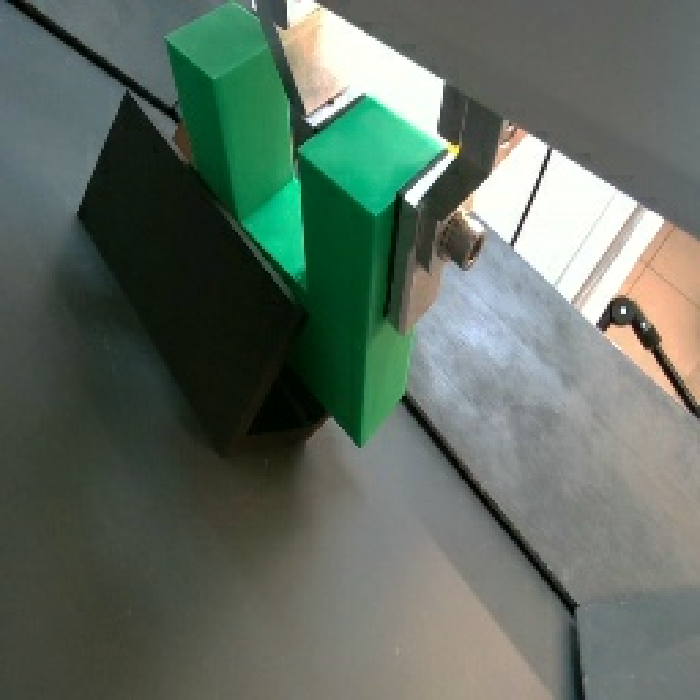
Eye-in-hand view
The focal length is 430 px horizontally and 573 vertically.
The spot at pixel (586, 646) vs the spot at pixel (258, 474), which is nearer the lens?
spot at pixel (258, 474)
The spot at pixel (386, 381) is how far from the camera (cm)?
15.6
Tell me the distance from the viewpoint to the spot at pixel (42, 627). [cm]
7.9
